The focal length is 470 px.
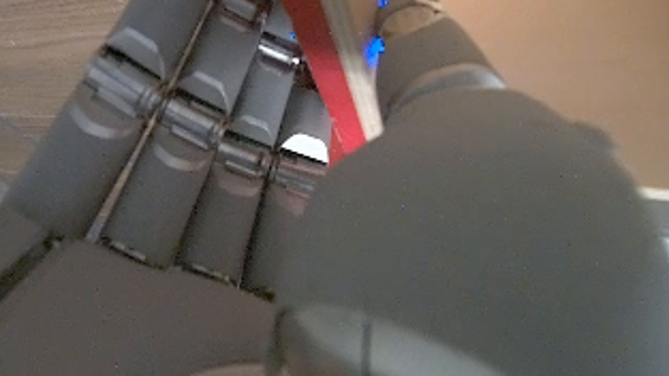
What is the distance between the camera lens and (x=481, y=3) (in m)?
0.173

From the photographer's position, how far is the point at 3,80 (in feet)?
1.230

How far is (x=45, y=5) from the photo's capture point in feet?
0.900

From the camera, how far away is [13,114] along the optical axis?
0.443 m
